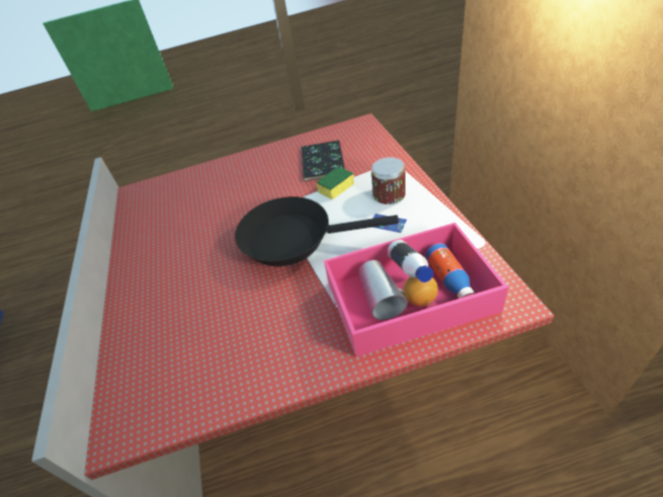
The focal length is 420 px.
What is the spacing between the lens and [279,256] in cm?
103.3

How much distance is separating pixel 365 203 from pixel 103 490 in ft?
2.813

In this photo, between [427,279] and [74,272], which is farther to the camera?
[74,272]

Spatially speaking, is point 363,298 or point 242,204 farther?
point 242,204

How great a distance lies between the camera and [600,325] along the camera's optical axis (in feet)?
4.043

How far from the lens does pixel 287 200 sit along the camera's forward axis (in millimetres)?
1136

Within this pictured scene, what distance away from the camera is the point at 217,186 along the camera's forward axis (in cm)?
130.2

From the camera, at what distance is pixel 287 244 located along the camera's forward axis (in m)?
1.061

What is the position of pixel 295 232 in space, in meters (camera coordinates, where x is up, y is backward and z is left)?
(0.043, -1.091, 0.095)

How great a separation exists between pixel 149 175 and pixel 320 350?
7.483 feet

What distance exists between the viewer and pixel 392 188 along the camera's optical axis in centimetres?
108.3

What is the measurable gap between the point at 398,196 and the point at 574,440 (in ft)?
2.933

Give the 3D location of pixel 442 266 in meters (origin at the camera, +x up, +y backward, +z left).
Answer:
(-0.037, -0.888, -0.229)

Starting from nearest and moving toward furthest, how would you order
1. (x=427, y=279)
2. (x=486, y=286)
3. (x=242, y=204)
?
(x=427, y=279), (x=486, y=286), (x=242, y=204)

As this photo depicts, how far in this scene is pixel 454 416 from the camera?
4.483 ft

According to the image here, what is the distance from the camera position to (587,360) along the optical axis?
52.60 inches

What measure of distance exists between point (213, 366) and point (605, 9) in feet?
3.598
